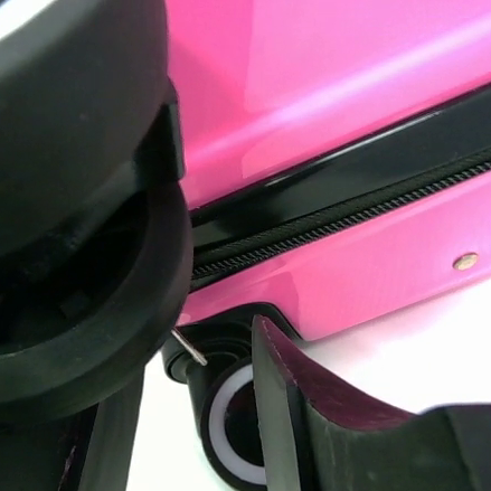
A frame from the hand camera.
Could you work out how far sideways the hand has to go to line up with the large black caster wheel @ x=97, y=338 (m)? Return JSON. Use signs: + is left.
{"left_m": 0.012}
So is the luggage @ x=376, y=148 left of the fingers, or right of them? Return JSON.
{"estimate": "right"}
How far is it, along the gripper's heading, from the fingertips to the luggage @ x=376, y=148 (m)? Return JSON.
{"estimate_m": 0.005}
